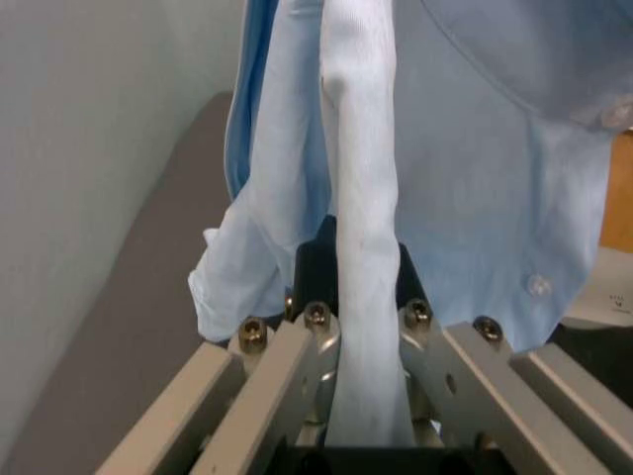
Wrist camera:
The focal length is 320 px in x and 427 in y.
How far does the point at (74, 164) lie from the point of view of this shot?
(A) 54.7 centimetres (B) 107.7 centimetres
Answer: A
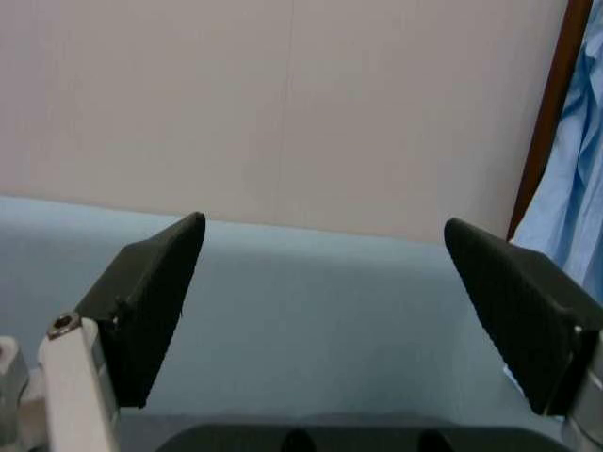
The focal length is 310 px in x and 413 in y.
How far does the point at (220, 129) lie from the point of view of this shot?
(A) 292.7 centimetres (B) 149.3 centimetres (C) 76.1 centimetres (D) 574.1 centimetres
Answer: C
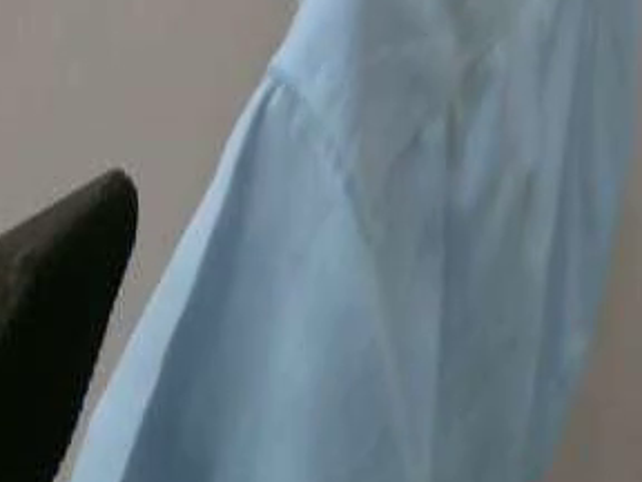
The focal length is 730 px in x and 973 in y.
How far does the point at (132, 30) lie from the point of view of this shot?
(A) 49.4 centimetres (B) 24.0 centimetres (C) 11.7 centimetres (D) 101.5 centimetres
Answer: A
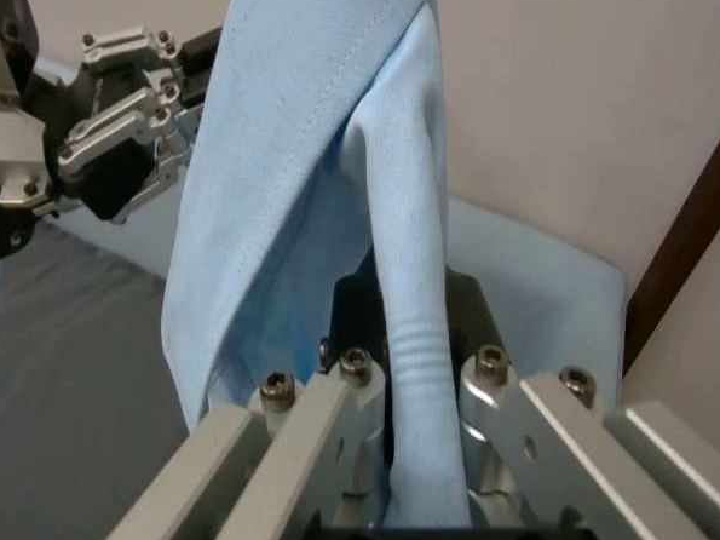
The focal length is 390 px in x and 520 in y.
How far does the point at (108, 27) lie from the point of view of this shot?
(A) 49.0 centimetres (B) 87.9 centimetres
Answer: B
